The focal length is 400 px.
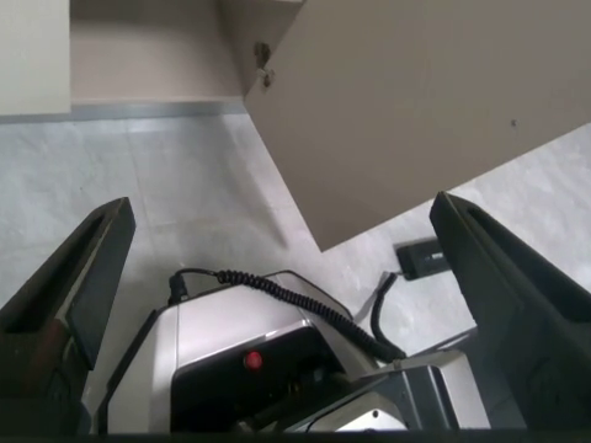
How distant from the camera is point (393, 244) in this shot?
1.164 m

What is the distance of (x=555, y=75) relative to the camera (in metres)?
0.467

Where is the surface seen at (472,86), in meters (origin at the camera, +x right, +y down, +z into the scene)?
(0.221, -0.170, 0.535)

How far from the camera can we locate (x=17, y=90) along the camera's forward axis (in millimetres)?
602

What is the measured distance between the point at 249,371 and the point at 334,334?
0.169m

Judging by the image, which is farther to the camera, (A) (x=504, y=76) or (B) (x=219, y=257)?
(B) (x=219, y=257)

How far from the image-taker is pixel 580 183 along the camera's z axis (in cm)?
177.6

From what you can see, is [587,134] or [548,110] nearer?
[548,110]

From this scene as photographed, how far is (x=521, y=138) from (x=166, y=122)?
0.722 m

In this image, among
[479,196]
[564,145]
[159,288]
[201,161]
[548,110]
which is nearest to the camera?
[548,110]

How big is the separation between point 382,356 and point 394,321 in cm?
37.6

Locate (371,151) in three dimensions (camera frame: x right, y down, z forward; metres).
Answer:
(0.123, -0.115, 0.688)

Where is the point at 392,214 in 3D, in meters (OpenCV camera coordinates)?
(0.160, -0.011, 0.702)

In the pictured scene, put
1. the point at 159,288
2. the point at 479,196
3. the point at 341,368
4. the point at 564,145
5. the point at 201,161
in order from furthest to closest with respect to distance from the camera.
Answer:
1. the point at 564,145
2. the point at 479,196
3. the point at 201,161
4. the point at 159,288
5. the point at 341,368

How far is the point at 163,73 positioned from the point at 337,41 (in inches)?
14.64

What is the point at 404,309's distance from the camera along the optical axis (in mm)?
1103

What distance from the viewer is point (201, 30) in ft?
2.946

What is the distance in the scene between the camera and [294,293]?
0.669m

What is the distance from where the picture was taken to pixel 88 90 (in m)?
0.711

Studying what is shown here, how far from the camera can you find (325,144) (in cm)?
76.4

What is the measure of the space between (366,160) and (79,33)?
0.596 meters

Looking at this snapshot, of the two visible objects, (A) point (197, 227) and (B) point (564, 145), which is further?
(B) point (564, 145)

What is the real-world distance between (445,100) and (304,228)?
1.742 ft
